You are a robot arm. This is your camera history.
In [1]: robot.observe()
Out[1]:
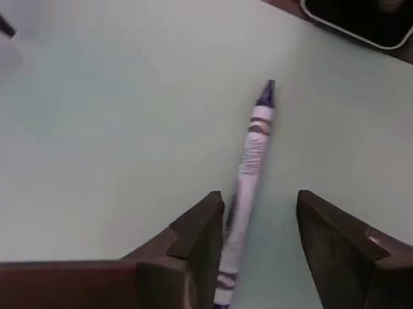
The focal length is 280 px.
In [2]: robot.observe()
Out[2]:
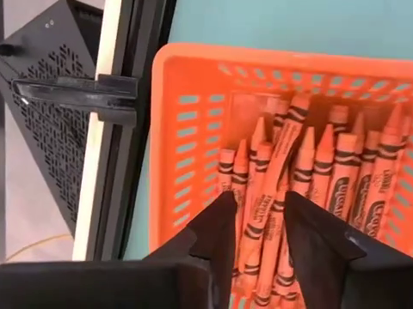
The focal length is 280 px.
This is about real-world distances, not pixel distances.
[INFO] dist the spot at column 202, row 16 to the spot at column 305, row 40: 57 millimetres
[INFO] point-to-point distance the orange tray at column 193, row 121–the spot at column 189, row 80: 20 millimetres
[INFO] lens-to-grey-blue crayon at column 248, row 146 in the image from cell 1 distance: 112 millimetres
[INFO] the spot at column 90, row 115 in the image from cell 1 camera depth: 138 millimetres
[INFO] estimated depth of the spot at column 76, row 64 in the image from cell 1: 146 millimetres
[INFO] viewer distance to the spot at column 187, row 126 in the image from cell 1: 122 millimetres
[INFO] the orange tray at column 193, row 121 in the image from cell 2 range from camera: 127 millimetres
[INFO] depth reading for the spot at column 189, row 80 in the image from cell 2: 115 millimetres
